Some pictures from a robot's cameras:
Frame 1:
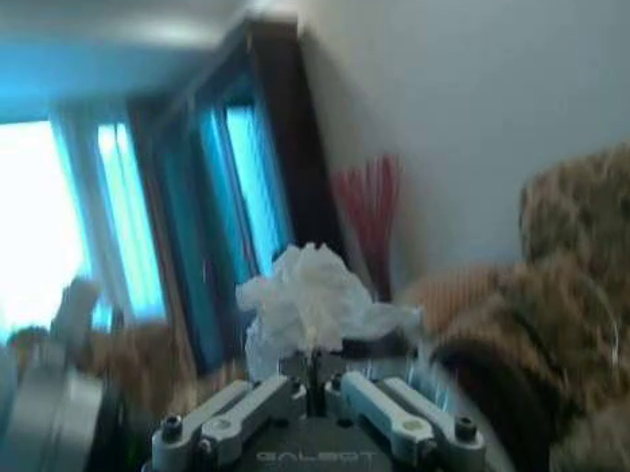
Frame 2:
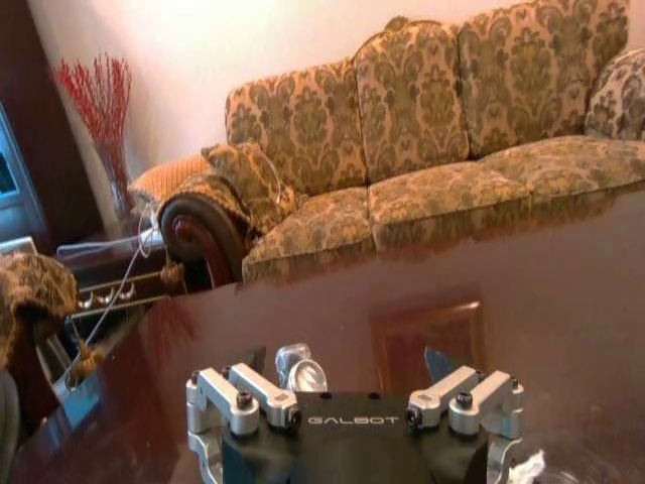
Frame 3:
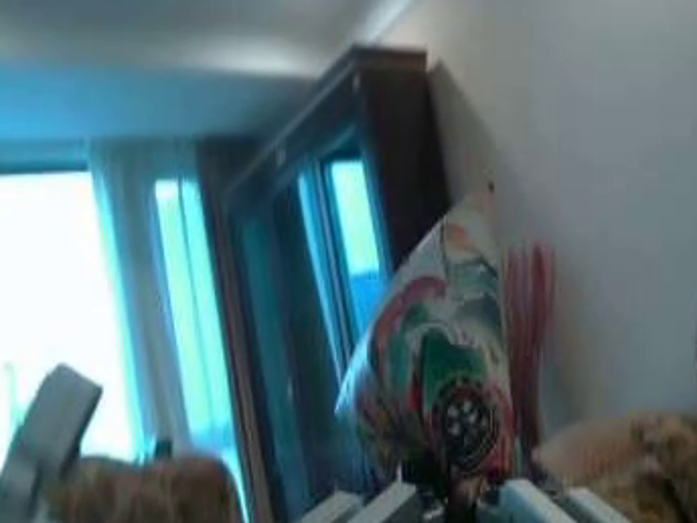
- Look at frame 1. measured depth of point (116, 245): 12 ft
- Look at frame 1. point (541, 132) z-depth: 6 ft
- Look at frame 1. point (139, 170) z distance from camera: 12 ft
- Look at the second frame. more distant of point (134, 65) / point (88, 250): point (134, 65)
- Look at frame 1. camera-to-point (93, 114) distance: 11 ft
